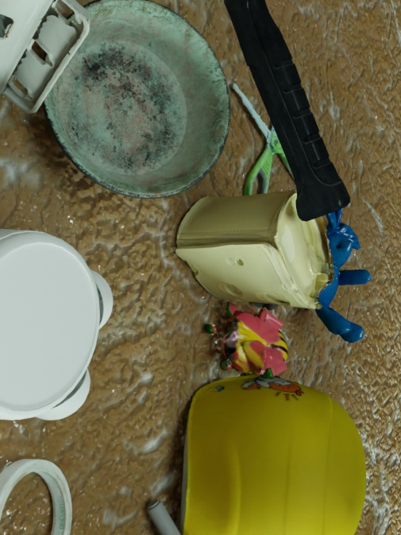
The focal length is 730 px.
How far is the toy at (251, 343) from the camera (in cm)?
73.1
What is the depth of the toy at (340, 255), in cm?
84.2
